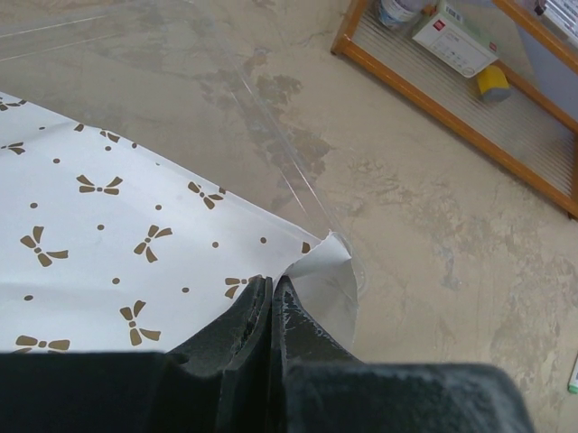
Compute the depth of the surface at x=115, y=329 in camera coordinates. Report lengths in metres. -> about 0.262 m
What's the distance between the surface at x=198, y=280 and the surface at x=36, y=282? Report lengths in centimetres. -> about 10.6 cm
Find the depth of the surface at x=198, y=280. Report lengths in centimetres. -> about 28.4 cm
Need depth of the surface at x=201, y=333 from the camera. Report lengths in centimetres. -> about 9.1 cm
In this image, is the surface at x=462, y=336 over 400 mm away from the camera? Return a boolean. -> true
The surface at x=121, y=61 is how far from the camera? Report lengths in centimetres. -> about 38.9 cm
